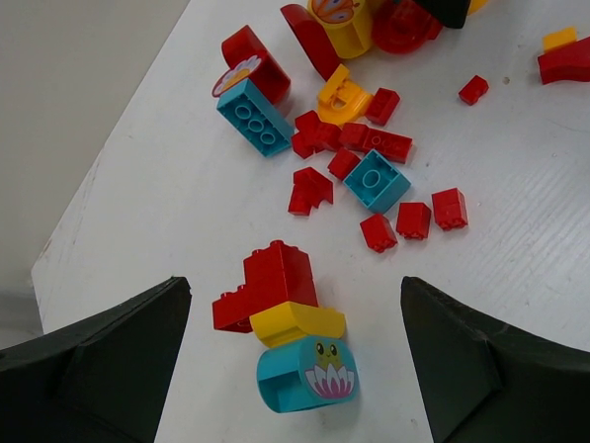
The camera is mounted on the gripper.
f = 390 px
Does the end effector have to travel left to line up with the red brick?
yes
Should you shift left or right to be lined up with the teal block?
right
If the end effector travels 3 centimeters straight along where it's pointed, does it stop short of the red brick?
yes
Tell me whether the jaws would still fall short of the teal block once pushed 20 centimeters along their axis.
no
